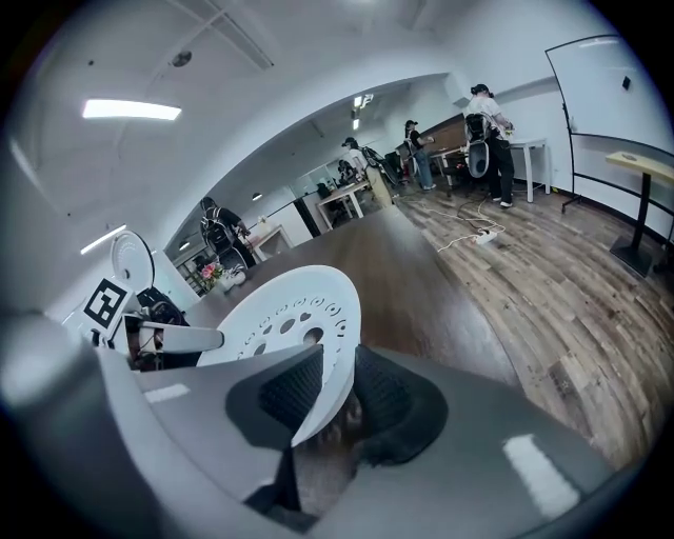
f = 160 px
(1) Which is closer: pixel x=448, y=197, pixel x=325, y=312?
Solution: pixel x=325, y=312
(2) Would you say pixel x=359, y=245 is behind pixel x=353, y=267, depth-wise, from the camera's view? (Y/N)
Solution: Y
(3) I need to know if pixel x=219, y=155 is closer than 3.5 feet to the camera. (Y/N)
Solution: N
